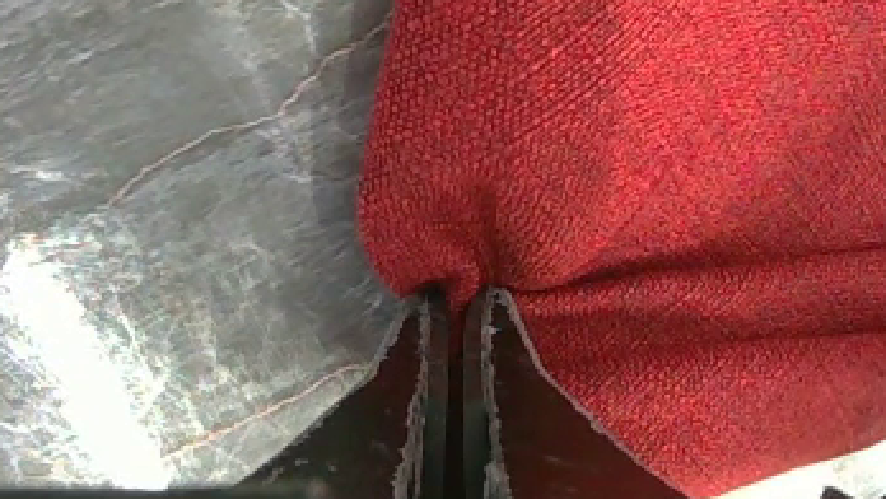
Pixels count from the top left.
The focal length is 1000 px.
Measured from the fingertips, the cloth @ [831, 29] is 68 mm away.
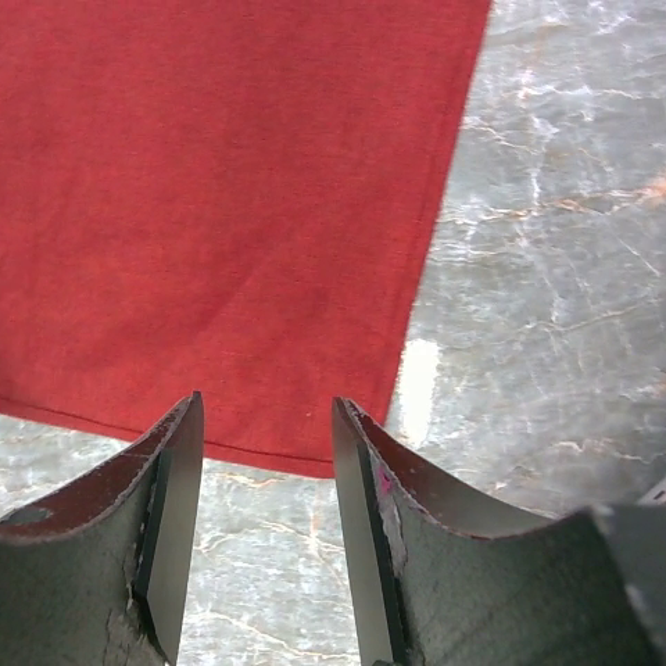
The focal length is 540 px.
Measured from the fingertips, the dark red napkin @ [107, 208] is 221 mm away.
